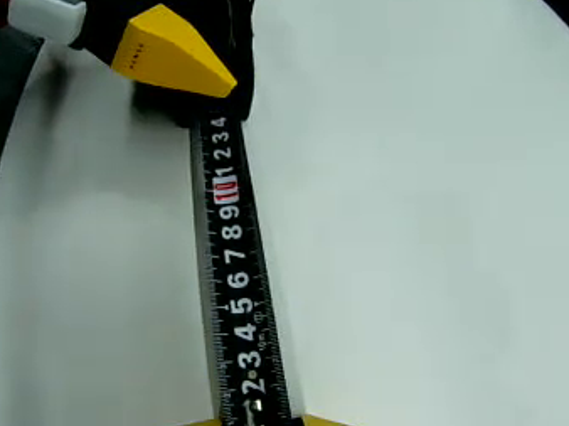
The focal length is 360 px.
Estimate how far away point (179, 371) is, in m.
0.133
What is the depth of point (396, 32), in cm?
20.9
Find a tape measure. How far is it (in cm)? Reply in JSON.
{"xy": [236, 293], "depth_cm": 12.4}
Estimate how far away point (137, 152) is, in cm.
17.3
